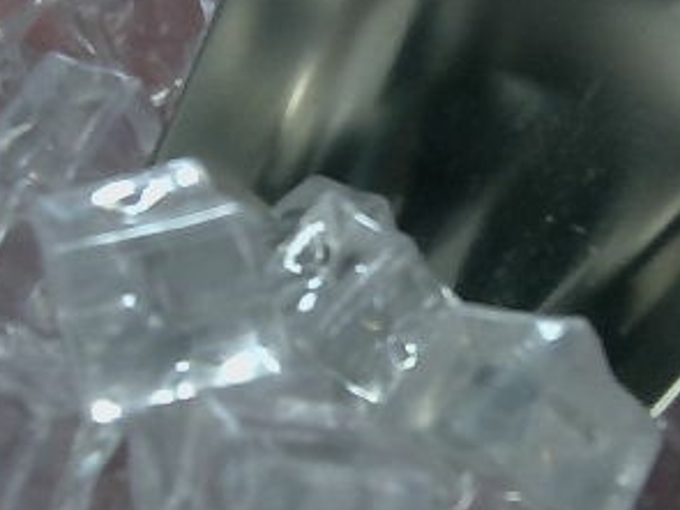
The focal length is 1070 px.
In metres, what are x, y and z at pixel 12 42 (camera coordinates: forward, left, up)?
(0.196, 0.059, 0.038)

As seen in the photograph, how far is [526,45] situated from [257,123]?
0.132 feet

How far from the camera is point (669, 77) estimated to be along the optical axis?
0.478 feet

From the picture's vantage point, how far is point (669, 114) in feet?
0.476

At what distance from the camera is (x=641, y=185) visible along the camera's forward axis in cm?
14.4

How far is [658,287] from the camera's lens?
0.141 m

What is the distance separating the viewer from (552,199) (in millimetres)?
149

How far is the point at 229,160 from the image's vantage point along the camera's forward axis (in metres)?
0.157

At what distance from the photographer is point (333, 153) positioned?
15.5cm

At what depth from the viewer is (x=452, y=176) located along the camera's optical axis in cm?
15.3

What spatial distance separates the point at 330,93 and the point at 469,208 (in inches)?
1.04

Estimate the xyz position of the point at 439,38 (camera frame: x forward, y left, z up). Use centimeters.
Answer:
(15.4, -1.4, 3.1)

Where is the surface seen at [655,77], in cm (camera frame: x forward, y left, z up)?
(14.6, -4.3, 2.4)

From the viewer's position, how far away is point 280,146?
0.156 metres

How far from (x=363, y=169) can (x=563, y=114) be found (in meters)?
0.029
